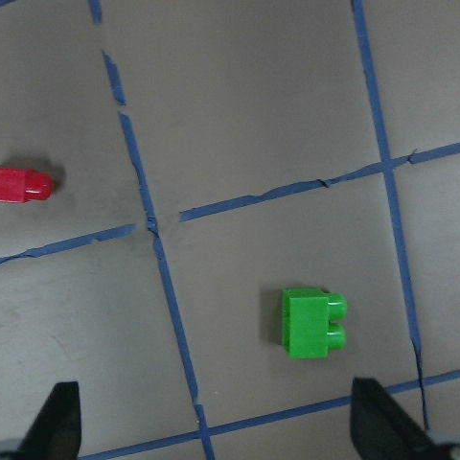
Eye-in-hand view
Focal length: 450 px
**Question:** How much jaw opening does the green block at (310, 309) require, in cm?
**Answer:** 5.6 centimetres.

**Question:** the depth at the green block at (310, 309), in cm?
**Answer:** 43.2 centimetres.

